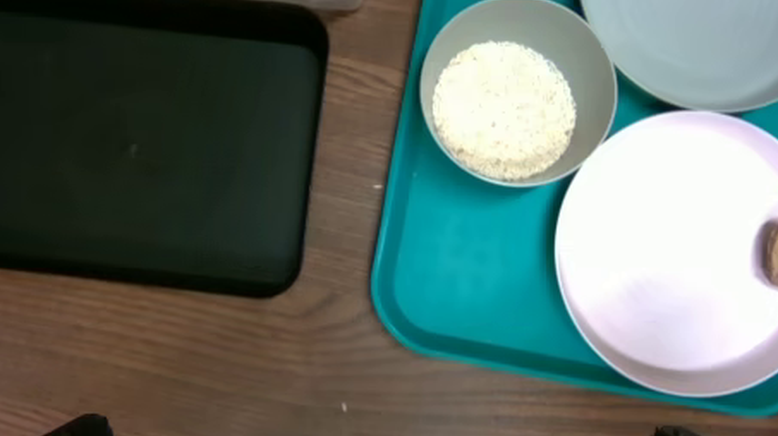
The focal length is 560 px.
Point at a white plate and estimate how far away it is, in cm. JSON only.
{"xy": [684, 184], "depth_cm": 38.0}
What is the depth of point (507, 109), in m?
0.37
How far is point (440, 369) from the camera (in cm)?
37.8
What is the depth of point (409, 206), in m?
0.38
